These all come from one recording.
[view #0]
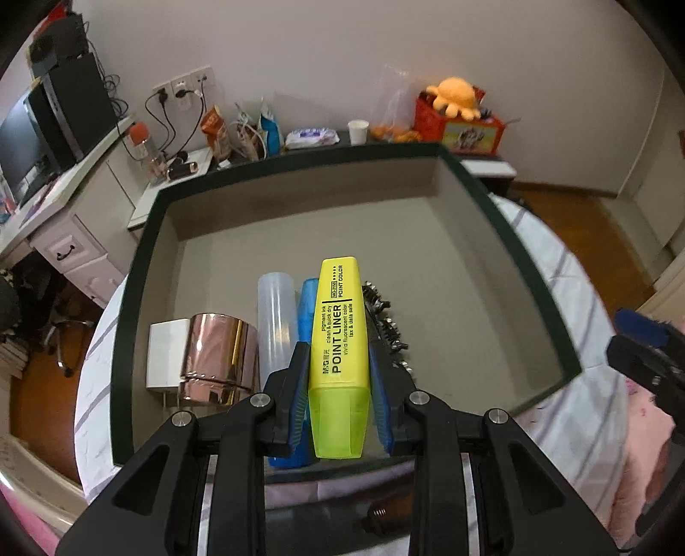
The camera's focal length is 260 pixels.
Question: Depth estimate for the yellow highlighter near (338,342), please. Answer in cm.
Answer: 10.9cm

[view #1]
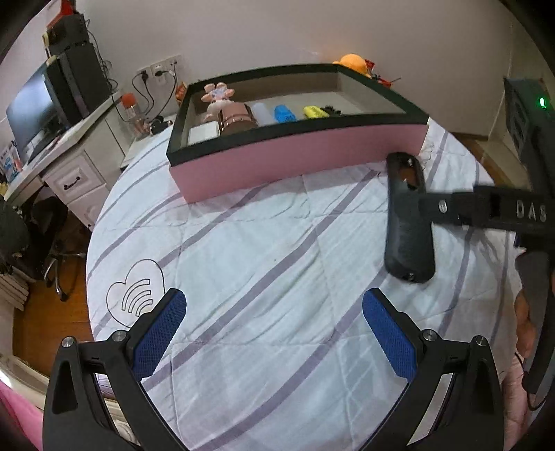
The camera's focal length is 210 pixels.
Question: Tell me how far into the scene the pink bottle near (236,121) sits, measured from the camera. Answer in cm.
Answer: 19.0cm

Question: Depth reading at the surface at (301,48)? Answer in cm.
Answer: 82.7cm

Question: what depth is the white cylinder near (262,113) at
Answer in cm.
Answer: 23.9cm

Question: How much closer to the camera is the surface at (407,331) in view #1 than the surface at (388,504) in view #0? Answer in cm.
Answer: 4.3cm

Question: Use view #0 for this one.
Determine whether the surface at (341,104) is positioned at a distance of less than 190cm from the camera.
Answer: Yes

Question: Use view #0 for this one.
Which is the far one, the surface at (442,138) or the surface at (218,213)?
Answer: The surface at (442,138)

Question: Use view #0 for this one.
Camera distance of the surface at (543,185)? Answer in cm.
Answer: 131.1cm

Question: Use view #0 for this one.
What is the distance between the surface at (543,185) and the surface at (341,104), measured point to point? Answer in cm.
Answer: 148.7cm

